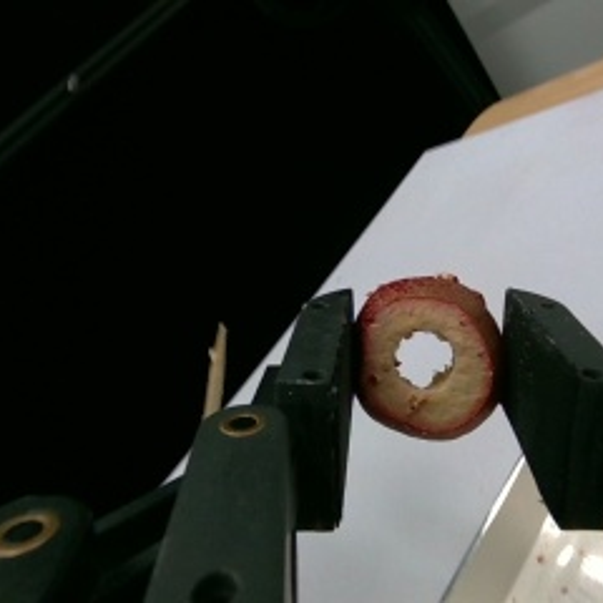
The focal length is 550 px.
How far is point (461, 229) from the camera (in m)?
0.403
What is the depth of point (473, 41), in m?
1.626
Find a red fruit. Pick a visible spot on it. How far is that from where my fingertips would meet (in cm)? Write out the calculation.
Where the fingertips would meet: pixel (426, 332), depth ≈ 11.2 cm
Red fruit: pixel (418, 305), depth ≈ 8.5 cm
Forward = object depth - fingertip depth = 8.5 - 11.2 = -2.7 cm
Right of the fingertips ≈ -0.3 cm
Down from the fingertips ≈ -0.6 cm
Distance = sqrt(forward^2 + right^2 + down^2) = sqrt((-2.7)^2 + (-0.3)^2 + (-0.6)^2) = 2.8 cm
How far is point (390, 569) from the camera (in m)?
0.225
